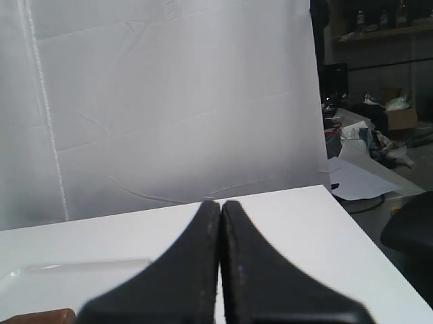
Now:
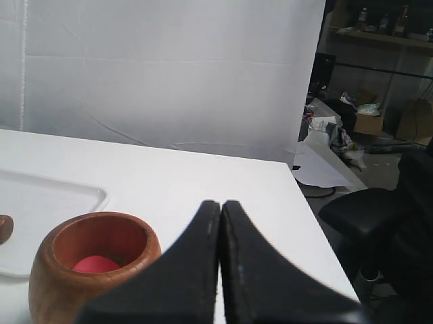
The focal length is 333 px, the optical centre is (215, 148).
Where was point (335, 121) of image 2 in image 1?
[366, 125]
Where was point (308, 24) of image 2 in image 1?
[301, 49]
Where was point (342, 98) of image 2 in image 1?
[365, 100]
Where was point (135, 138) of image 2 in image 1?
[170, 198]
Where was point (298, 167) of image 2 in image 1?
[337, 185]
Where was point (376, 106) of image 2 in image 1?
[403, 98]
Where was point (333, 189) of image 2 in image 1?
[382, 197]
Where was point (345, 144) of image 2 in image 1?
[384, 145]
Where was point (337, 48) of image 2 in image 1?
[345, 55]
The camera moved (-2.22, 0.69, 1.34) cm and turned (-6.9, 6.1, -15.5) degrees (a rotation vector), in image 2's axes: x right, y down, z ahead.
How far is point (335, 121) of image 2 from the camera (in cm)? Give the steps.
Same point in image 1: (366, 125)
Lens distortion: small
With the camera's turn undone = (366, 125) rotated by (6.9, -6.1, 15.5) degrees = (332, 122)
Disparity in x = 332 - 335 = -3 px, too small to triangulate
Depth ≈ 289.8 cm
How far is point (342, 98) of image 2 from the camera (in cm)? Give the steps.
Same point in image 1: (365, 100)
Lens distortion: small
With the camera's turn undone = (365, 100) rotated by (6.9, -6.1, 15.5) degrees = (339, 98)
Disparity in x = 339 - 342 = -3 px, too small to triangulate
Depth ≈ 342.4 cm
